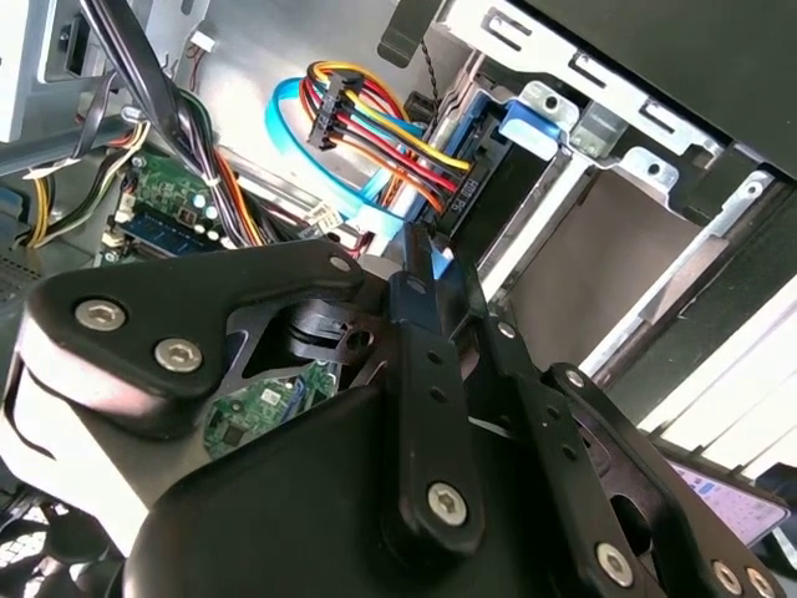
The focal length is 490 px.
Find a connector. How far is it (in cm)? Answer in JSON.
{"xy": [336, 105], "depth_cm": 15.1}
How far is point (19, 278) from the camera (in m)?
0.295
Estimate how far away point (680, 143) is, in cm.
12.8
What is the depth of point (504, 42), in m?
0.121
